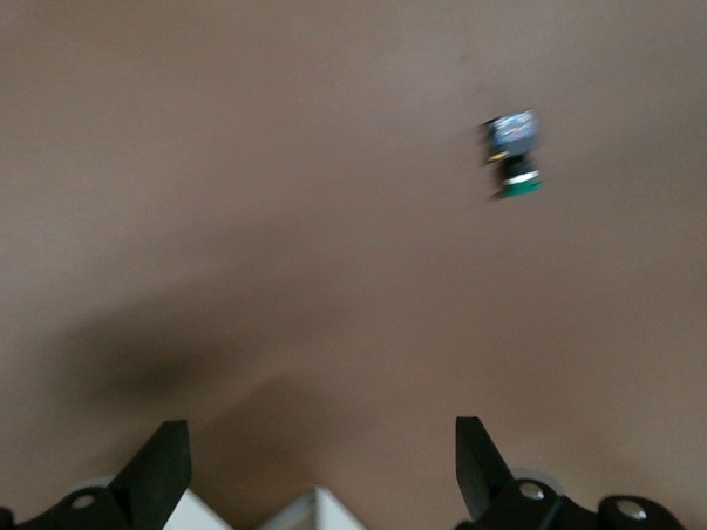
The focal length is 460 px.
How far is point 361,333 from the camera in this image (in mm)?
493

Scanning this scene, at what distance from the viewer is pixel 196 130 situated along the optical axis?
432mm

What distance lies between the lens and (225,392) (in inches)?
19.54

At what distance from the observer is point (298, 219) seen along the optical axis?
459 mm

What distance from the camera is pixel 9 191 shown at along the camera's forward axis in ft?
1.419

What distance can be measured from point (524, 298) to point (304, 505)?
0.338 metres

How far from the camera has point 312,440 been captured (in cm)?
51.9

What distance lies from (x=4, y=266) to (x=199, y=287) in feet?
0.633

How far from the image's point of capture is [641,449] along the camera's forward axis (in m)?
0.556

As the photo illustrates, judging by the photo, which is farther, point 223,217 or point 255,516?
point 255,516

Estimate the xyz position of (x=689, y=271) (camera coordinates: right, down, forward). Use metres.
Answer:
(0.376, 0.007, 0.502)

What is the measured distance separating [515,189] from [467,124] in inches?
3.13

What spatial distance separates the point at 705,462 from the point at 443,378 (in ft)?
1.196

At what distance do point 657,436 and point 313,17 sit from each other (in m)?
0.616

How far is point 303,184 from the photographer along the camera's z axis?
452 millimetres

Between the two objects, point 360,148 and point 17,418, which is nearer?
point 360,148

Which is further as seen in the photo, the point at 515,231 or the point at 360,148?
the point at 515,231

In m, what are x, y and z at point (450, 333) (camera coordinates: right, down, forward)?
(0.107, 0.075, 0.500)

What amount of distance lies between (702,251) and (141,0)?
62.7cm

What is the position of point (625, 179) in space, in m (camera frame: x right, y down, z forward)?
(0.286, -0.089, 0.472)

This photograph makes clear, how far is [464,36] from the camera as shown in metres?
0.429
